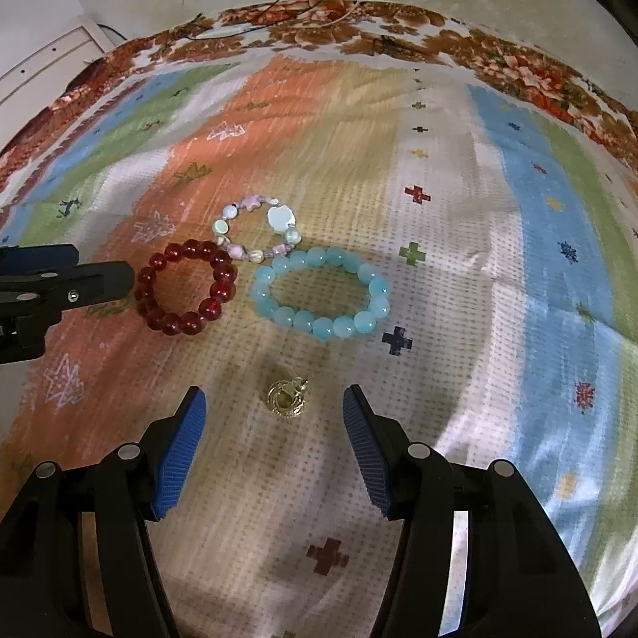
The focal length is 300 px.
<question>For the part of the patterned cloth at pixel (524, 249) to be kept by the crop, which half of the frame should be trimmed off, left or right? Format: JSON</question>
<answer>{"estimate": "left"}</answer>
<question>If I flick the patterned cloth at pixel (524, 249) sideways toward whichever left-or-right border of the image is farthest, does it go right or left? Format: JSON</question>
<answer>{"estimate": "left"}</answer>
